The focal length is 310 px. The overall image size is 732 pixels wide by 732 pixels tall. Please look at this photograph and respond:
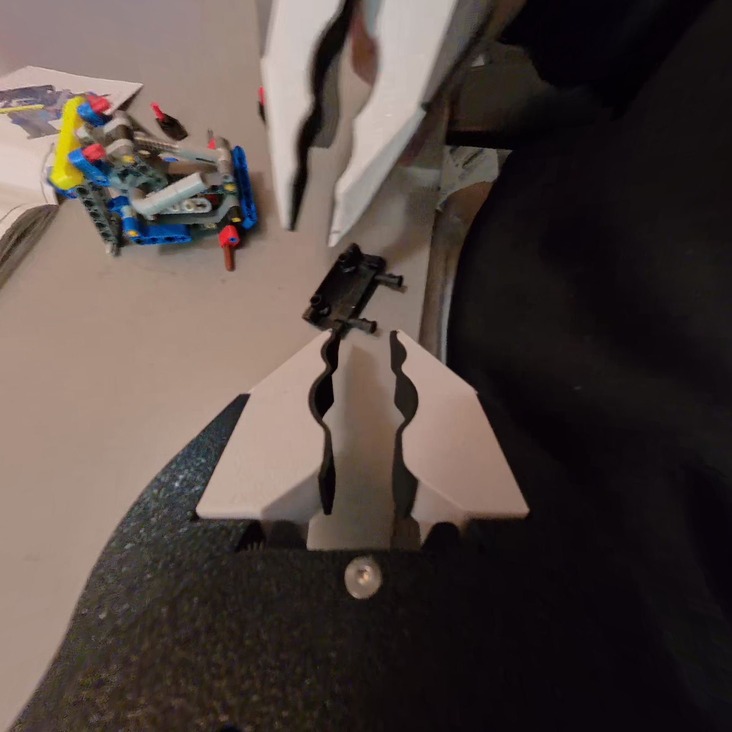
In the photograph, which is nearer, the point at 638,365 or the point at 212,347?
the point at 638,365

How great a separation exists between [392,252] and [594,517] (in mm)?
169

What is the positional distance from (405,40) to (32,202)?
0.848ft

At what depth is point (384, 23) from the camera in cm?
11.4

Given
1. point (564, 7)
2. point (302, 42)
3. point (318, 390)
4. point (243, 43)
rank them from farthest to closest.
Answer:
point (243, 43) → point (564, 7) → point (302, 42) → point (318, 390)

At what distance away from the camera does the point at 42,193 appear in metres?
0.210

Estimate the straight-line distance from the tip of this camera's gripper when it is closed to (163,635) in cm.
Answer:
12.4

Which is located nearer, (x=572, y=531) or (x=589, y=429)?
(x=572, y=531)

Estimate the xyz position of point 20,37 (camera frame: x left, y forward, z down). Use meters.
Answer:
(0.312, 0.277, -0.297)

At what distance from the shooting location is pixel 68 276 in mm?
195

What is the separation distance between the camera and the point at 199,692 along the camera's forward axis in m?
0.039

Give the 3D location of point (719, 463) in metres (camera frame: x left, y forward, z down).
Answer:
(-0.119, 0.103, 0.033)

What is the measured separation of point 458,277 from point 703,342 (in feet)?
0.383

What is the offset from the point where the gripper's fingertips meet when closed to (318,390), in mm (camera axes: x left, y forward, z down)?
(15, -54, 22)

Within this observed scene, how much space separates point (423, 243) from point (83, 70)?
331 millimetres

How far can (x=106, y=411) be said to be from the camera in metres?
0.167

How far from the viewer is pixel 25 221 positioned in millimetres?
200

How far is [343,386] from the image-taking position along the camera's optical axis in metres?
0.169

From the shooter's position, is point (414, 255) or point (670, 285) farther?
point (414, 255)

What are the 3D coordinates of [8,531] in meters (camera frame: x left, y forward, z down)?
(0.174, 0.149, 0.080)

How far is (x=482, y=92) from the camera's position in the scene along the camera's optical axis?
27.4 centimetres

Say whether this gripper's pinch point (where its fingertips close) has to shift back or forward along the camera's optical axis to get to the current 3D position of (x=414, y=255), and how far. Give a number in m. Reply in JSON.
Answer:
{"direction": "forward", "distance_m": 0.041}

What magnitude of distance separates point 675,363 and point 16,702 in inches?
11.72

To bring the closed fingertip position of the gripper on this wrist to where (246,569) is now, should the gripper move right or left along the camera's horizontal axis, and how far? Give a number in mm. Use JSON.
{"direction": "left", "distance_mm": 20}

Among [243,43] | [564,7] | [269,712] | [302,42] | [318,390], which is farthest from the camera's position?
[243,43]

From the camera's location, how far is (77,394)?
0.170 m

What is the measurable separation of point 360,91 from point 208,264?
18.6cm
